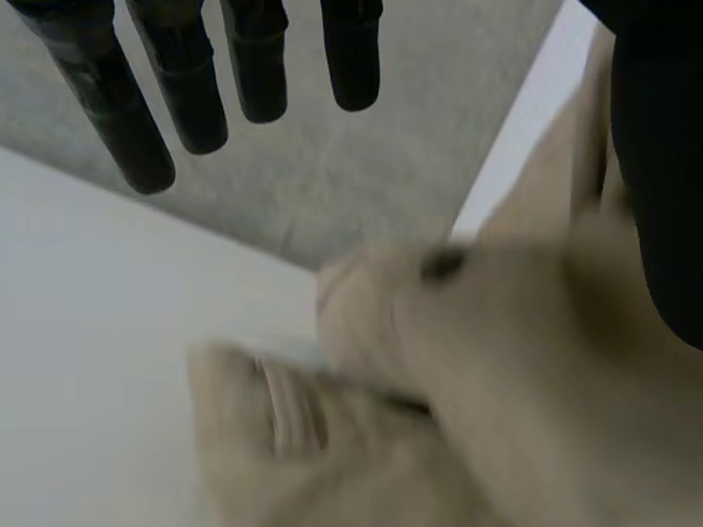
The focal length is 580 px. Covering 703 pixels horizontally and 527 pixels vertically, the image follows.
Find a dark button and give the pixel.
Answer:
(445, 264)

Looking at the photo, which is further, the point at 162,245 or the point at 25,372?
the point at 162,245

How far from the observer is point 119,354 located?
380 millimetres

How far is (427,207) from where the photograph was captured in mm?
532

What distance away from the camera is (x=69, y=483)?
12.39 inches

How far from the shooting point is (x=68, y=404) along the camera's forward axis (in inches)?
13.66

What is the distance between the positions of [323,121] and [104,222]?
7.82 inches

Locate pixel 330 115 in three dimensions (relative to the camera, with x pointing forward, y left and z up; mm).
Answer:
(502, 18, 127)

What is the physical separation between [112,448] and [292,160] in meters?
0.279

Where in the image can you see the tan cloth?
(520, 477)

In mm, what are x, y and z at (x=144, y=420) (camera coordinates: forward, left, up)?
(358, 130, -99)

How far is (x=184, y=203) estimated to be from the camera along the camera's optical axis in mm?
513

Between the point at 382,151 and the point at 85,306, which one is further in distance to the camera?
the point at 382,151

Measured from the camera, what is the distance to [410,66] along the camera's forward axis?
496 millimetres

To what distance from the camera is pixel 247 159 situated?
507 millimetres

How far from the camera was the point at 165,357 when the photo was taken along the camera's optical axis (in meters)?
0.391

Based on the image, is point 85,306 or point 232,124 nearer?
point 85,306

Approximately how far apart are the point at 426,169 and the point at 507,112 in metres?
0.086

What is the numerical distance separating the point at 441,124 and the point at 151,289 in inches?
11.04
